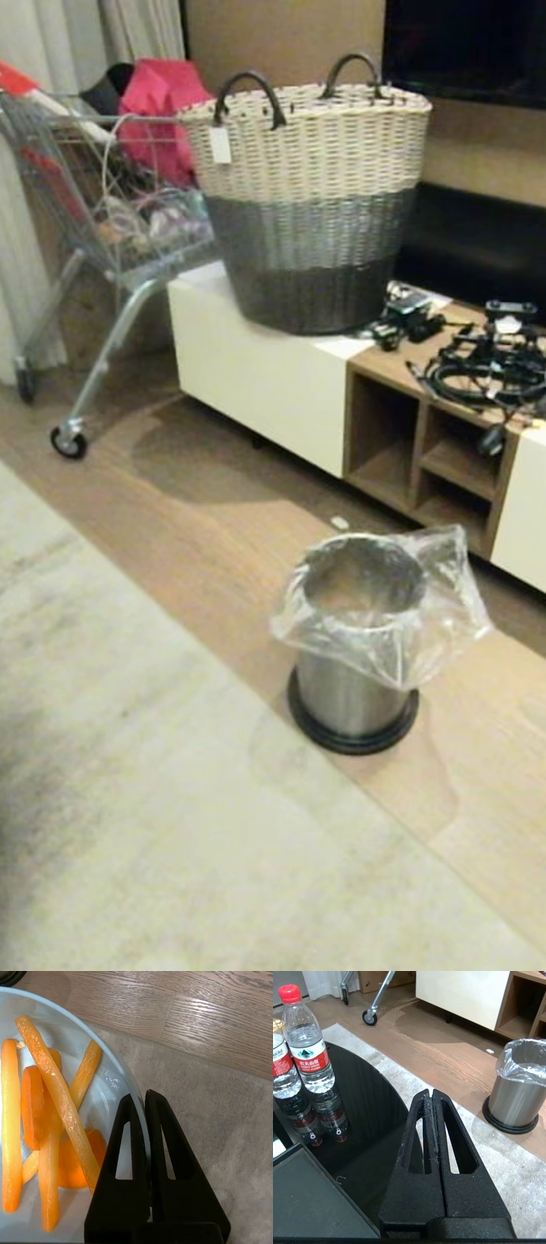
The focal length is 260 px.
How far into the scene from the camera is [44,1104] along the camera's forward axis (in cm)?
12.0

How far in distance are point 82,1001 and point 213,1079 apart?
422 mm

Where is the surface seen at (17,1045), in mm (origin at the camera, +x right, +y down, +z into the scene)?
(-66, -34, 136)

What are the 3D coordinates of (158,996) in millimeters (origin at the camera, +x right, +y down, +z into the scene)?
(57, -296, 686)

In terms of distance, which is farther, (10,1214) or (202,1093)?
(202,1093)

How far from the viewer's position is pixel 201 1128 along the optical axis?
0.720 metres

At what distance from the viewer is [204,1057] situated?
2.291ft

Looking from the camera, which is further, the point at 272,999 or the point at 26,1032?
the point at 272,999

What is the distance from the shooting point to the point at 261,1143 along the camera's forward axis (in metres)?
0.713

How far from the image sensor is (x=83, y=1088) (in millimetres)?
134

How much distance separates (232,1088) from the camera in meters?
0.698

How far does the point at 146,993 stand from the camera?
0.687 metres

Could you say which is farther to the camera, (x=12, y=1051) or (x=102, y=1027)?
(x=102, y=1027)

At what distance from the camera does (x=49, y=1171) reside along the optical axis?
0.404 feet

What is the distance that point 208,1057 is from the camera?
698 mm

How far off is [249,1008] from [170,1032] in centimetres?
20.9

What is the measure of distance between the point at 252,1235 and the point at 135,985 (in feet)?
2.569

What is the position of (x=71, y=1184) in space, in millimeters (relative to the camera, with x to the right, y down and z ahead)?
(-36, 42, 137)

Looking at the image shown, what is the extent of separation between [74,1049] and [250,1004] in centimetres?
66.3

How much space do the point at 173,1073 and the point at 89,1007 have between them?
0.296m

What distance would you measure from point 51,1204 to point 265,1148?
0.711m
